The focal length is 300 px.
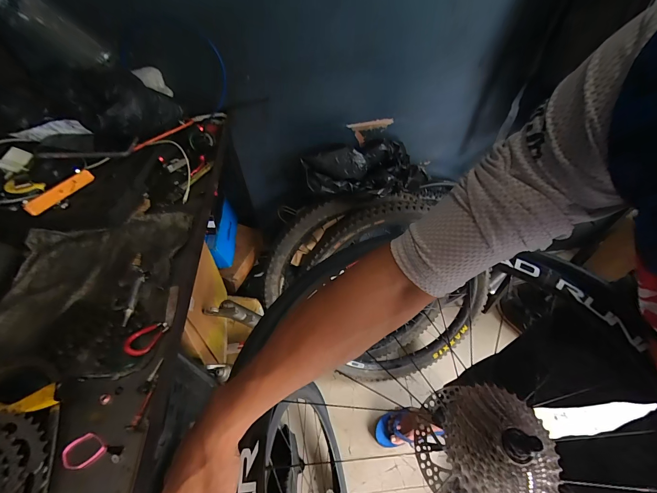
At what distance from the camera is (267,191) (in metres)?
1.042

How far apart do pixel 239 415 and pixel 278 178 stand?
82.0 cm

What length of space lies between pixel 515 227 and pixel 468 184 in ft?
0.173

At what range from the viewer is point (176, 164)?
67.2 cm

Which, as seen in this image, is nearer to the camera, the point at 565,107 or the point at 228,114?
the point at 565,107

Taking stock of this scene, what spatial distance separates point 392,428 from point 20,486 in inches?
38.93

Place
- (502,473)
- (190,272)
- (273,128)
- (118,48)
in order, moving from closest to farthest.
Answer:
(502,473), (190,272), (118,48), (273,128)

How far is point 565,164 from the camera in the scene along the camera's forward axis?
208 mm

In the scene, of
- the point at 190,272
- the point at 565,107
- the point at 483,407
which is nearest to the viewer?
the point at 565,107

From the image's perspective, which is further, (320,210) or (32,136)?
(320,210)

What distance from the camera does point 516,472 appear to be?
315 mm

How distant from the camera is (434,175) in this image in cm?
101.9

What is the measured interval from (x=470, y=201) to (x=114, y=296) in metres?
0.483

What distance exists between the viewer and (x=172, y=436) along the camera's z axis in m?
0.404

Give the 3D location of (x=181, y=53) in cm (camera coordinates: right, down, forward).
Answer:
(-36.2, -47.6, 73.5)

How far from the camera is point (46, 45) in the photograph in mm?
594

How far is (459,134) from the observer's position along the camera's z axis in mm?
926

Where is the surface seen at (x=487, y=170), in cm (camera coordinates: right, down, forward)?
(13.1, -6.2, 24.6)

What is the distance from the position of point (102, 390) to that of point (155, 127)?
0.467m

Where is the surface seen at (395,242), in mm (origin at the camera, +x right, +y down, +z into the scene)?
(68, -4, 302)

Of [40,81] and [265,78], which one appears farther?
[265,78]

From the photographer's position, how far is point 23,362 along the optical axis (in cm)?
36.9

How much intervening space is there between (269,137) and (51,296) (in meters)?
0.659
